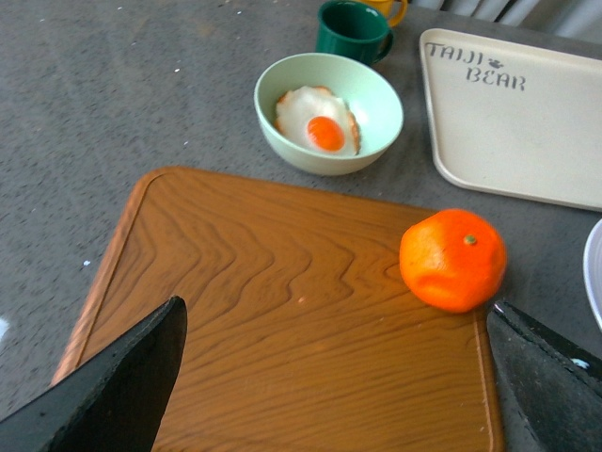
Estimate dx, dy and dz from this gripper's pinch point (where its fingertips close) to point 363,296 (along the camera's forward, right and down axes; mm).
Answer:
(183, 39, 28)

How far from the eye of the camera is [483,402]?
258 millimetres

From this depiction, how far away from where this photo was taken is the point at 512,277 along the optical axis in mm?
327

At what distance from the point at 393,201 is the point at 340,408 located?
0.19 m

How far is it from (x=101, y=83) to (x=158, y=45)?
0.08 m

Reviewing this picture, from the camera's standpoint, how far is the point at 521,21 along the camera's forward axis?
1.855ft

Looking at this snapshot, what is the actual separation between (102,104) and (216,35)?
163 mm

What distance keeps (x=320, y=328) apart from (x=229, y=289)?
0.07 metres

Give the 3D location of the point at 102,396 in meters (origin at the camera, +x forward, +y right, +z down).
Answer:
(0.065, -0.034, 0.029)

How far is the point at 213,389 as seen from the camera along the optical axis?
238 mm

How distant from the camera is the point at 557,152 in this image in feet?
1.38

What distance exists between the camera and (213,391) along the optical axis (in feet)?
0.78

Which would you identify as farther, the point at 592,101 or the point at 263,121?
the point at 592,101

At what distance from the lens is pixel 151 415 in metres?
0.08

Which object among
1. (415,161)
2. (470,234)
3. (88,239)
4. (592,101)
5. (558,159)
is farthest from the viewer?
(592,101)

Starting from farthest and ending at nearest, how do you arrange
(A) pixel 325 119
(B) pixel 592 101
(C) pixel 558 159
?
(B) pixel 592 101, (C) pixel 558 159, (A) pixel 325 119

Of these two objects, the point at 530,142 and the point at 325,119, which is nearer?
the point at 325,119

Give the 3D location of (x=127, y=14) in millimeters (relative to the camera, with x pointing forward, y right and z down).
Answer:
(436, -203, -254)

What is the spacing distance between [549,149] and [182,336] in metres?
0.47

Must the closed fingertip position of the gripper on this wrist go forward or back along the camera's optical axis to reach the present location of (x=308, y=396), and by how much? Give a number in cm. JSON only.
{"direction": "forward", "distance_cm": 14.3}

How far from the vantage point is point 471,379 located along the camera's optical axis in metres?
0.27

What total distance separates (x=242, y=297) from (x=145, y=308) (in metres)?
0.07

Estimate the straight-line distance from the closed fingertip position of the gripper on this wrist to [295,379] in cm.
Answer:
16.6

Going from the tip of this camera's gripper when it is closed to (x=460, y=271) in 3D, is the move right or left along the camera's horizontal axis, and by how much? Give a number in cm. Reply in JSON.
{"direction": "right", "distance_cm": 9.5}

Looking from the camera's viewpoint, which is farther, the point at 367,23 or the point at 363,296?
the point at 367,23

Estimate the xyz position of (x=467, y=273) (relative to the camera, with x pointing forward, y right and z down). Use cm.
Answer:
(24.4, 10.8, 2.7)

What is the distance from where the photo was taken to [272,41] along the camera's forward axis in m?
0.45
